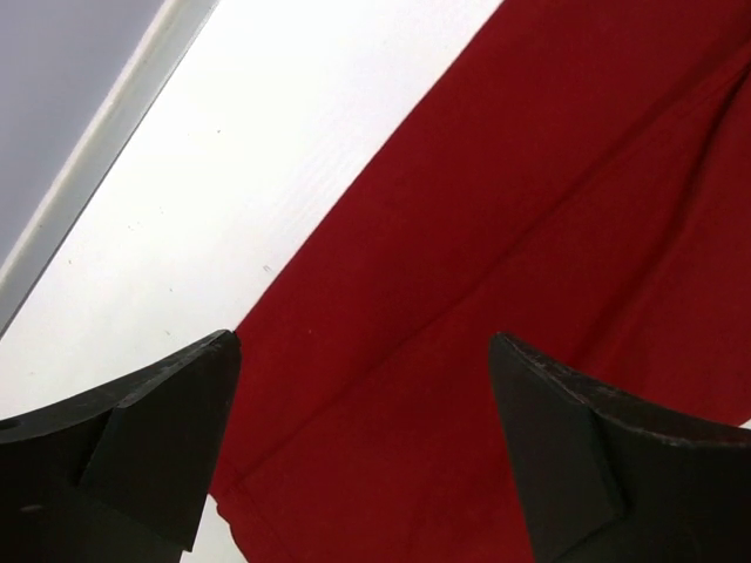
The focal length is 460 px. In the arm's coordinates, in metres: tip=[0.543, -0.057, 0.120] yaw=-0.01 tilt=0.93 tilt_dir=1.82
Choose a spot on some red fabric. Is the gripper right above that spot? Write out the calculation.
Red fabric: pixel (556, 202)
Spot straight below the gripper: (426, 318)
Offset right in the image ≈ 0.063 m
Offset up in the image ≈ 0.056 m
Image right, in the arm's axes = (cos(yaw), sin(yaw)) = (cos(-0.01), sin(-0.01)) = (1.000, -0.010)
Image up, in the arm's axes = (-sin(yaw), cos(yaw)) = (0.010, 1.000)
Move = offset right × image right + offset up × image up = 0.063 × (1.000, -0.010) + 0.056 × (0.010, 1.000) = (0.064, 0.055) m
Target = tip + move = (0.543, -0.057) + (0.064, 0.055) = (0.607, -0.002) m
Length of the move = √(0.064² + 0.055²) = 0.084 m
Lined up (within 0.02 m)? 0.084 ≥ 0.02, so no
